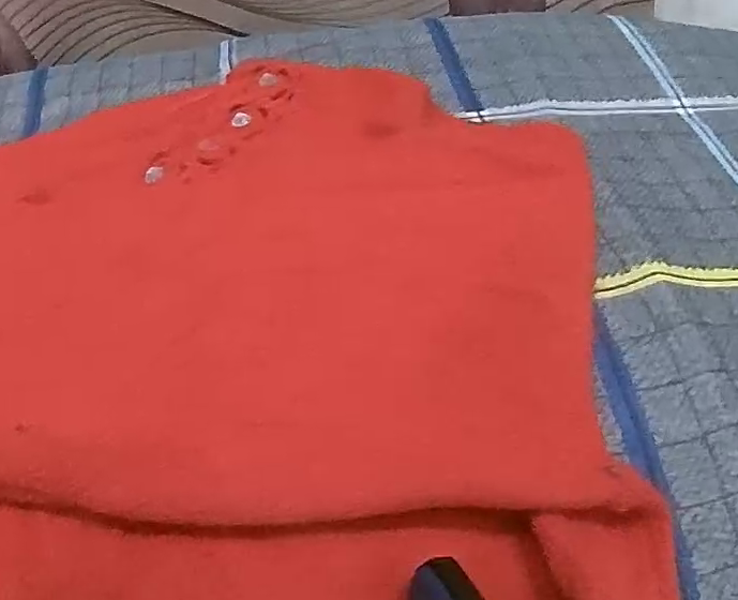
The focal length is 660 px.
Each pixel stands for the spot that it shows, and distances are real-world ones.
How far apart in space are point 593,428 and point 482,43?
224mm

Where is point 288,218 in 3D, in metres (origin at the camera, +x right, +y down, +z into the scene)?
(-0.024, -0.025, 0.204)

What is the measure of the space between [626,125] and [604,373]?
5.48 inches

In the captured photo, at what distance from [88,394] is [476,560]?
0.331ft

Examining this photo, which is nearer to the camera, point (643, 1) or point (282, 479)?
point (282, 479)

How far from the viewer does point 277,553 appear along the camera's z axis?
0.123 metres

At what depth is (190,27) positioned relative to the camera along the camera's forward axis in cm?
32.3

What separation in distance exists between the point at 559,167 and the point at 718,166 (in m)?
0.089

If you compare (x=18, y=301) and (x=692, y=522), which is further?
(x=18, y=301)

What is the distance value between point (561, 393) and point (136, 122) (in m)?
0.208

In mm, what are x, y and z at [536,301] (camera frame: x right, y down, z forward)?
(43, 0, 166)

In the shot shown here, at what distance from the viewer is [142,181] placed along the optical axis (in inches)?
9.05

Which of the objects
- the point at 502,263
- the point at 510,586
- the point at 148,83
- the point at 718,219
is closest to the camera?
the point at 510,586

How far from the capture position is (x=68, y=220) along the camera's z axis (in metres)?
0.219

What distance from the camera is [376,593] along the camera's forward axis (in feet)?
0.384

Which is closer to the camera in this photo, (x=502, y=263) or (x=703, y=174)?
(x=502, y=263)

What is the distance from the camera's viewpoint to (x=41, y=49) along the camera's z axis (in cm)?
31.9

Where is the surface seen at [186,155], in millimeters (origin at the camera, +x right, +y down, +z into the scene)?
(-67, -56, 240)

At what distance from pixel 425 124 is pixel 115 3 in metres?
0.191

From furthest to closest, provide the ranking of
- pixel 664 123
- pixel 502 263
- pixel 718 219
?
pixel 664 123 → pixel 718 219 → pixel 502 263

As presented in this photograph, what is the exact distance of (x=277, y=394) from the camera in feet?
0.484

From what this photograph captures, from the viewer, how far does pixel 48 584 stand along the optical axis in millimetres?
116

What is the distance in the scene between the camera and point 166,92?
0.299 meters
